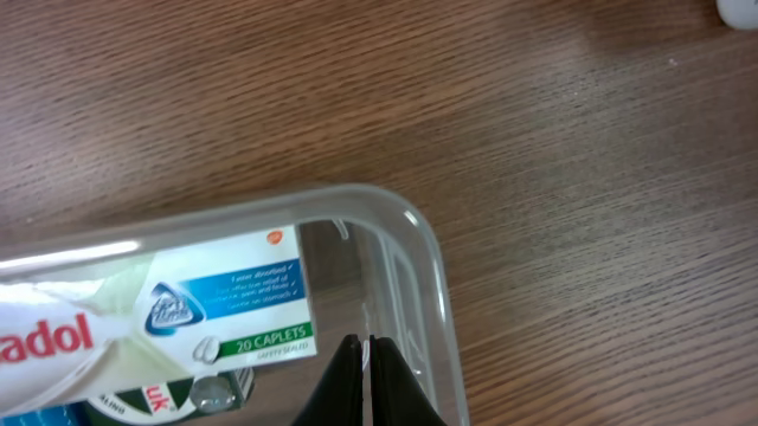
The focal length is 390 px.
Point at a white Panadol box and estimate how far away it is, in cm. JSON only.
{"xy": [191, 311], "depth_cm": 12.2}
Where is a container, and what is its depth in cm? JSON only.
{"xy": [370, 249], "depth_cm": 17.9}
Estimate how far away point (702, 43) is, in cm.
18.7
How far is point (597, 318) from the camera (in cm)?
21.1
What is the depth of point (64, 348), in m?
0.118
